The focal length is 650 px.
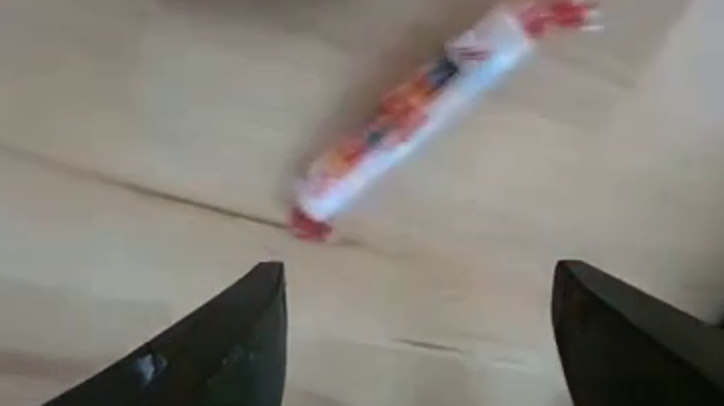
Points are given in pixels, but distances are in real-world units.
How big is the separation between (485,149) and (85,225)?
10.5cm

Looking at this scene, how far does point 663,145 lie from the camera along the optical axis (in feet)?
0.529

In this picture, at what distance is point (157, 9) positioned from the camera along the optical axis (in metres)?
0.133

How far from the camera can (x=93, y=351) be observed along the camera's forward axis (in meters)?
0.208

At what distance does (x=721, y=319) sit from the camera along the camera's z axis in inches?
8.27

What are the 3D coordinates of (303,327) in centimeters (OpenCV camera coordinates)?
(-1.8, 3.8, 20.4)

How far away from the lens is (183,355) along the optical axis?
73 millimetres

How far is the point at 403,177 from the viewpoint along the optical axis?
0.165m

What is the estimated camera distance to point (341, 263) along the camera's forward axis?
18.5cm

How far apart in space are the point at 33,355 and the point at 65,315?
0.025 m

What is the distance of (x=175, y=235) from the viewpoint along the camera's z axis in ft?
0.575

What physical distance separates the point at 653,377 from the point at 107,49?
0.120 meters

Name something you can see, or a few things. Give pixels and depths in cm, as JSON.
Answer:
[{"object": "thin red-and-white stick", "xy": [429, 101], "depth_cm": 14.3}]

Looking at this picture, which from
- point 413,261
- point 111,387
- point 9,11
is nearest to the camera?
point 111,387

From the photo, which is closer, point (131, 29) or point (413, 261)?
point (131, 29)

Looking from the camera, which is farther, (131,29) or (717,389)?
(131,29)

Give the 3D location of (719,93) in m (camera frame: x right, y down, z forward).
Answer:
(0.085, -0.026, 0.151)

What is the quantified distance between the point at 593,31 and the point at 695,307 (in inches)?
4.41
